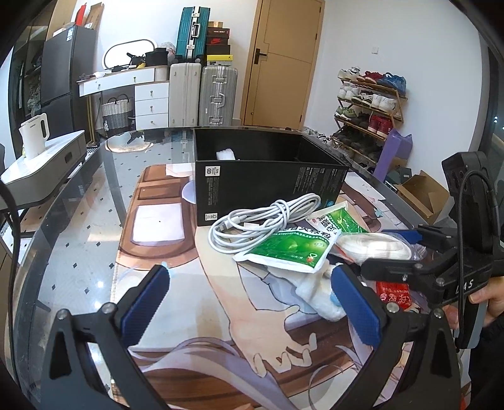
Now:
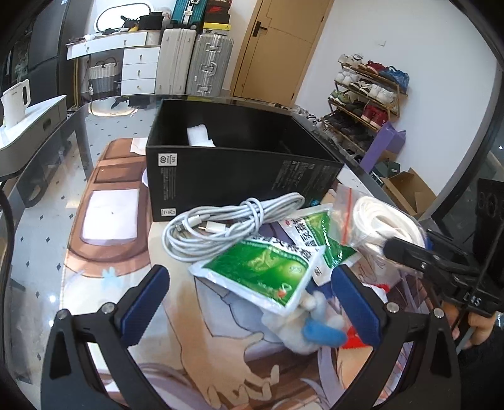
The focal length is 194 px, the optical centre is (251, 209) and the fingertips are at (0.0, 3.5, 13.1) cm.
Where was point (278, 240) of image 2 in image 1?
[303, 228]
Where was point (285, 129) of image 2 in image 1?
[299, 146]
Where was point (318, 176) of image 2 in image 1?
[329, 179]
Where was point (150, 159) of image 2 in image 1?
[198, 171]
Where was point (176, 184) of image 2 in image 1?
[218, 192]
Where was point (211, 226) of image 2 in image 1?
[247, 225]
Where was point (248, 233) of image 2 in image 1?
[279, 226]
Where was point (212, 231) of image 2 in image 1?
[249, 229]
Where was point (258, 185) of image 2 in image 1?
[282, 190]
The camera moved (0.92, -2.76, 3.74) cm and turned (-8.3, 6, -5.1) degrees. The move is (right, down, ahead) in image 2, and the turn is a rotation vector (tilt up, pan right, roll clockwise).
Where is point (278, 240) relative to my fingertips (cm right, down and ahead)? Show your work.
In image 1: (303, 228)
Lens distortion: small
Corrected for the turn = (303, 228) rotated by (8.3, -6, 5.1) degrees = (281, 203)
Disparity in y = 203 - 240 = -37 px
Pixels from centre = 203 - 209 = -6 px
Depth = (focal length * move down - pixels from centre * move ahead) / disparity = (194 * (-2.76) - (-6) * 3.74) / (-37) = (-535.44 - (-22.44)) / (-37) = -513 / (-37) = 13.9 cm
Right of the camera = (x - centre x) * depth / focal length = (278 - 251) * 13.9 / 194 = 1.9 cm
Down from the camera = (y - centre y) * depth / focal length = (240 - 209) * 13.9 / 194 = 2.2 cm
From the fingertips = (right, down, depth) - fingertips = (1.9, 2.2, 13.9) - (0.0, 3.5, 13.1) = (1.9, -1.3, 0.8) cm
Between the fingers? maybe
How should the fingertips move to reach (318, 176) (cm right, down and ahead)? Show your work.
In image 1: (329, 179)
Lens distortion: small
Corrected for the turn = (329, 179) rotated by (8.3, -6, 5.1) degrees = (312, 157)
Disparity in y = 157 - 176 = -19 px
Pixels from centre = 157 - 209 = -52 px
Depth = (focal length * move down - pixels from centre * move ahead) / disparity = (194 * (-2.76) - (-52) * 3.74) / (-19) = (-535.44 - (-194.48)) / (-19) = -340.96 / (-19) = 17.9 cm
Right of the camera: about 6.6 cm
Down from the camera: about -3.2 cm
From the fingertips = (right, down, depth) - fingertips = (6.6, -3.2, 17.9) - (0.0, 3.5, 13.1) = (6.6, -6.7, 4.8) cm
Between the fingers? no
